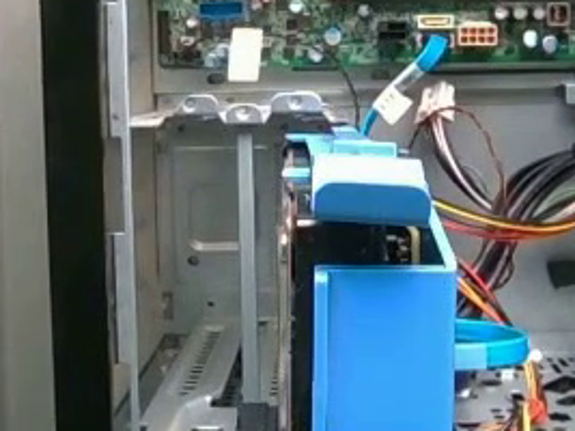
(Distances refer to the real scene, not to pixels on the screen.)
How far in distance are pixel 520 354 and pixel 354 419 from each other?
178mm

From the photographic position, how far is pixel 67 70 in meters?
0.27

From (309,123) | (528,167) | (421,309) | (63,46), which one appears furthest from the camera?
(528,167)

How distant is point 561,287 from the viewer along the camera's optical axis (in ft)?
1.45

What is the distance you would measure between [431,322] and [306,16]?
31.0cm

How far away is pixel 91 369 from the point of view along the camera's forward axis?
28.6 cm

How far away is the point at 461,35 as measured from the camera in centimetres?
40.3

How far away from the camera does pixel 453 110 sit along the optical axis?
16.70 inches

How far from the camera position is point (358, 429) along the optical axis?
126mm

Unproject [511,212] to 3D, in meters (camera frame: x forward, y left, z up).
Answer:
(0.385, -0.101, 0.002)

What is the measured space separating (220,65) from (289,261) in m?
0.30

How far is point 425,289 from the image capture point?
0.408 feet

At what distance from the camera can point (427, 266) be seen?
13.1 centimetres

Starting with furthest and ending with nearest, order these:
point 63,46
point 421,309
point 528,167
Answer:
1. point 528,167
2. point 63,46
3. point 421,309

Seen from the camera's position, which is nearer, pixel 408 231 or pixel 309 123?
pixel 408 231

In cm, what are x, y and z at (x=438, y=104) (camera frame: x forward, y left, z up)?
(41.8, -7.4, 5.5)

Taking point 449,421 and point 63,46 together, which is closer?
point 449,421

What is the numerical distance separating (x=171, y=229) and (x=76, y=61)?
189 millimetres

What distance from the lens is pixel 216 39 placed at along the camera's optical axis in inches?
16.44

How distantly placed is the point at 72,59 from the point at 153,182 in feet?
0.58

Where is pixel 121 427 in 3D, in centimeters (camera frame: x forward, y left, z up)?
(29.3, 5.5, -7.0)

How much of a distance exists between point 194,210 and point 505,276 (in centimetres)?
16.0

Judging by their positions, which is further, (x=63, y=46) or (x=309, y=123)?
(x=309, y=123)
